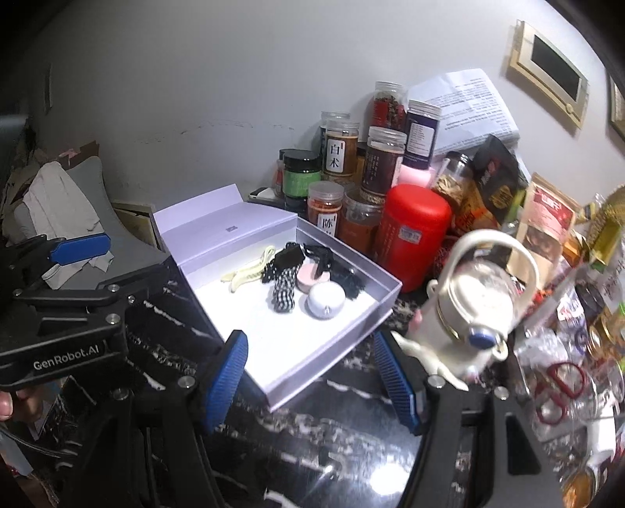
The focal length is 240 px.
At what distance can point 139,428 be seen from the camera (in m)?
0.056

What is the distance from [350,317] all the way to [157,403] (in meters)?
0.289

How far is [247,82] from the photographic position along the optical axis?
0.429m

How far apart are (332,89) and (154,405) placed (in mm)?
552

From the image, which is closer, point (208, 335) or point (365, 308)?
point (208, 335)

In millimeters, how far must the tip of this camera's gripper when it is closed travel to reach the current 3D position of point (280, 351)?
173

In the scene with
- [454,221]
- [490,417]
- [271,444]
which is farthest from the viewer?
[454,221]

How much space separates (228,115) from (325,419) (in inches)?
25.83

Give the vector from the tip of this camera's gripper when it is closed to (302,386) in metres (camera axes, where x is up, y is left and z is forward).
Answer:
(-0.095, 0.010, 0.122)

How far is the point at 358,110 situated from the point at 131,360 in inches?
23.43

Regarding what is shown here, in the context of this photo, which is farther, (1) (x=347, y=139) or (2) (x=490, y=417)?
(1) (x=347, y=139)

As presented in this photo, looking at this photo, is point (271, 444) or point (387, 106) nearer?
point (271, 444)

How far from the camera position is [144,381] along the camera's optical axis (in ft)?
0.755

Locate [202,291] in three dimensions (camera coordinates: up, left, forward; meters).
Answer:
(-0.033, 0.169, 0.351)

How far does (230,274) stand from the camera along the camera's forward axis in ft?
1.225

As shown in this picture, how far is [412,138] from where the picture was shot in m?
0.323

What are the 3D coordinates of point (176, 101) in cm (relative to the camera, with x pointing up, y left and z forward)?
(49.3, 39.0, 49.2)

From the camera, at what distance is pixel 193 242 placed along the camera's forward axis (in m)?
0.371

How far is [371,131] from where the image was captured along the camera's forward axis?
31.0 centimetres

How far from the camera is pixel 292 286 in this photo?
1.068 ft

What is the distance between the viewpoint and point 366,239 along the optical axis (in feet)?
1.299

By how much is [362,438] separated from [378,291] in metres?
0.207

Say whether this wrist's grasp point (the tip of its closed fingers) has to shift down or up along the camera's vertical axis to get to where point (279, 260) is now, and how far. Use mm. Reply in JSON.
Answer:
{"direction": "up", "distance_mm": 52}

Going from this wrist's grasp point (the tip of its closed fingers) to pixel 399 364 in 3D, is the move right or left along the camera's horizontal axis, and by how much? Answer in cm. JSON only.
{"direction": "right", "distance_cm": 3.5}

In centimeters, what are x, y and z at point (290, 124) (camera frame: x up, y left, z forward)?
(33.1, 4.6, 47.3)

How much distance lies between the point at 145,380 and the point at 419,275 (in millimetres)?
419

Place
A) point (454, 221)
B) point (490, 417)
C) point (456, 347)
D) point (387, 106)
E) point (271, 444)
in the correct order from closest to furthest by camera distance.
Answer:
point (490, 417) < point (456, 347) < point (271, 444) < point (454, 221) < point (387, 106)
